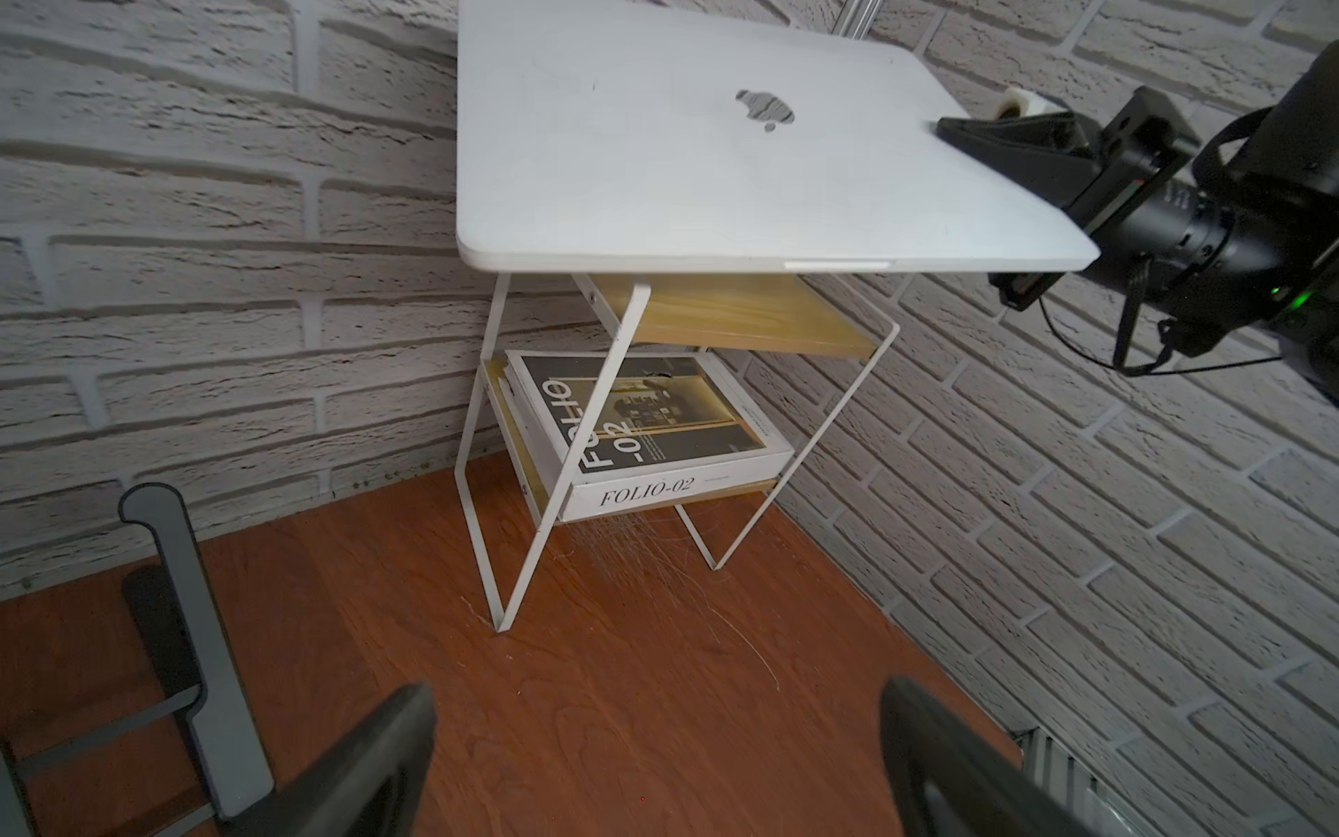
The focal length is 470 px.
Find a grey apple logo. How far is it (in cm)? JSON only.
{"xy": [764, 106], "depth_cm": 24.4}
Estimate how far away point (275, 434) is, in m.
0.44
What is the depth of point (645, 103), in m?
0.22
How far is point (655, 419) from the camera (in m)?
0.46
